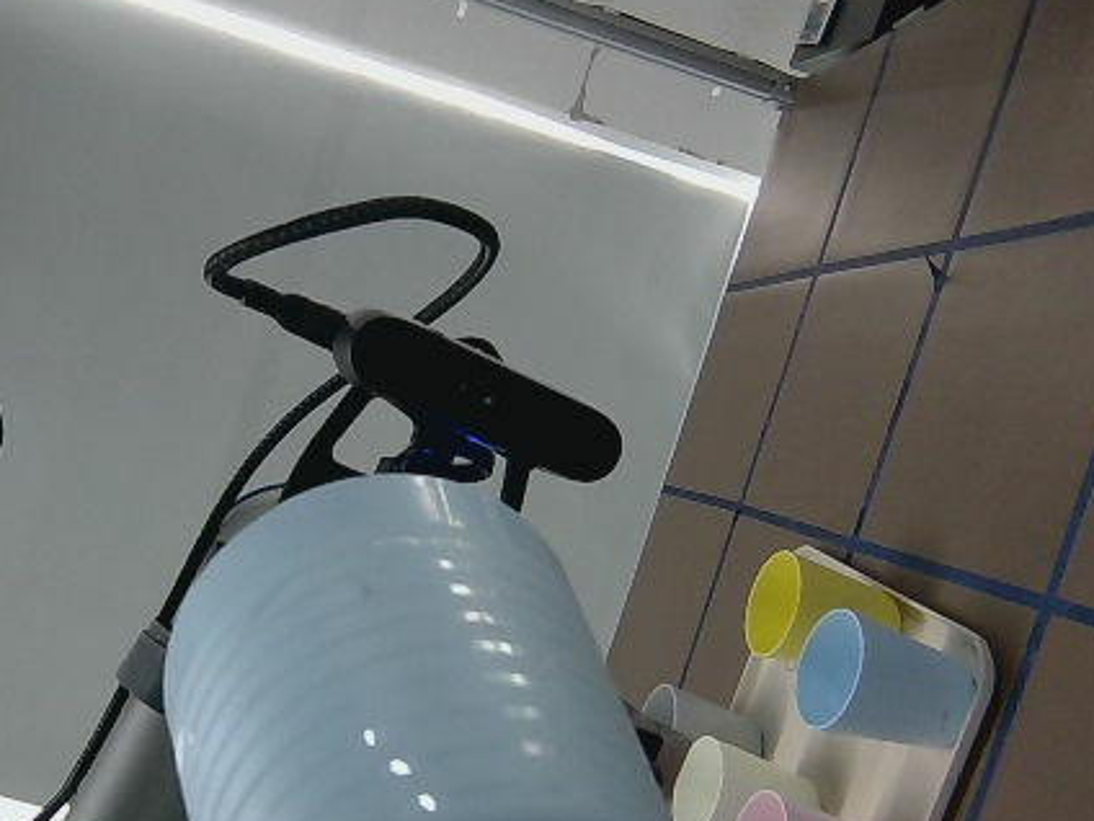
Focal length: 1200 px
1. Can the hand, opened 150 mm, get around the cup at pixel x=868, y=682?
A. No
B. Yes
B. Yes
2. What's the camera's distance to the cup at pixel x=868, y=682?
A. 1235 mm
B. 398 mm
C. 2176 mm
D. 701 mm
D. 701 mm
